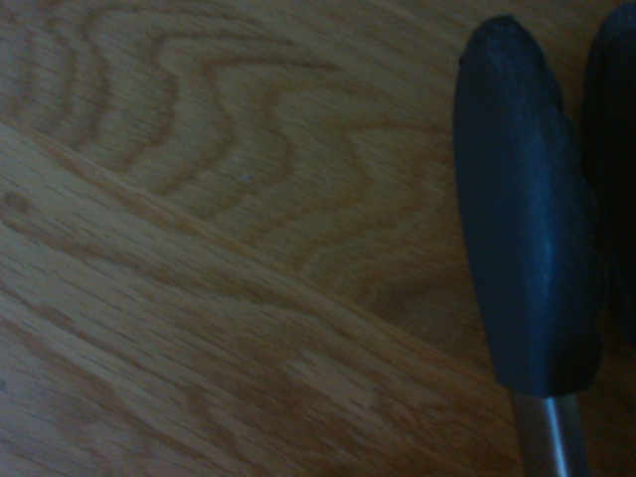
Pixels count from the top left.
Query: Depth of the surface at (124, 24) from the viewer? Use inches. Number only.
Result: 6.0
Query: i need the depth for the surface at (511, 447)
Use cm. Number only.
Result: 15.1
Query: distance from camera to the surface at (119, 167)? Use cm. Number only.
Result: 14.9
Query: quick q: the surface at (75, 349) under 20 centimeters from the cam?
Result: Yes
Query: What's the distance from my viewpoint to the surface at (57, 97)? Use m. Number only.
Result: 0.149
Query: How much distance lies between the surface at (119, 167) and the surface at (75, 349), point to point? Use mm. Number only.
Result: 45
